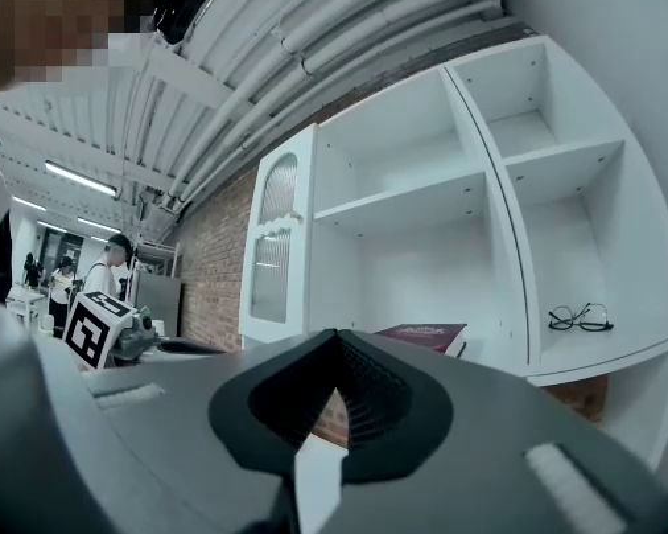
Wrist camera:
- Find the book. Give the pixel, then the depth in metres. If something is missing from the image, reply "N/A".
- (423, 333), 0.34 metres
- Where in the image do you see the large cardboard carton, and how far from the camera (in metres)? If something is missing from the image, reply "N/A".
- N/A
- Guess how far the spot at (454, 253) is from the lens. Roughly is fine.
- 0.48 metres.
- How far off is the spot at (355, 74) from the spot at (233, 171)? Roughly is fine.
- 1.46 metres.
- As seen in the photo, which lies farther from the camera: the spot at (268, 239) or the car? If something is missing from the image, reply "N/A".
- N/A
